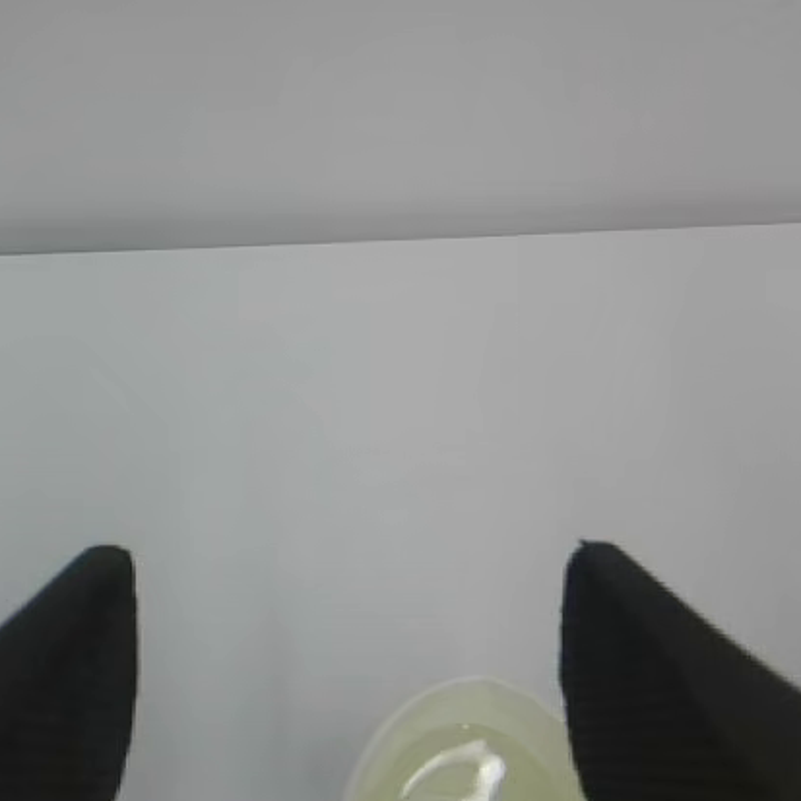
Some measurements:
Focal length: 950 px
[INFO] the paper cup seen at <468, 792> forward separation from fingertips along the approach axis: 0.130 metres
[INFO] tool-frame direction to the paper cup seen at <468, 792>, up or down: Down
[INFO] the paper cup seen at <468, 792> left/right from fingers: Right: 0.039 metres
